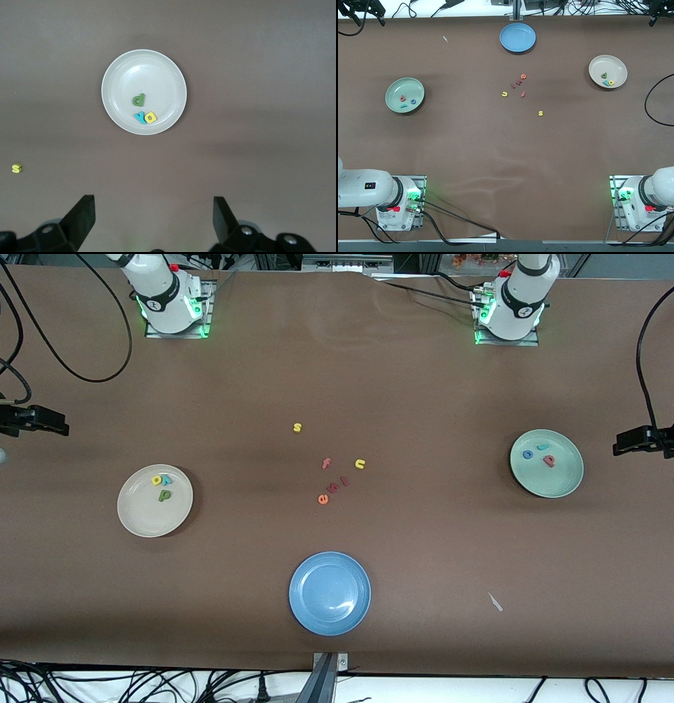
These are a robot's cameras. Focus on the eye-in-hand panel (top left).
wrist-cam end effector alignment to the beige plate at column 125, row 78 (mm):
89 left / 136 up
depth of the beige plate at column 125, row 78 (mm):
480
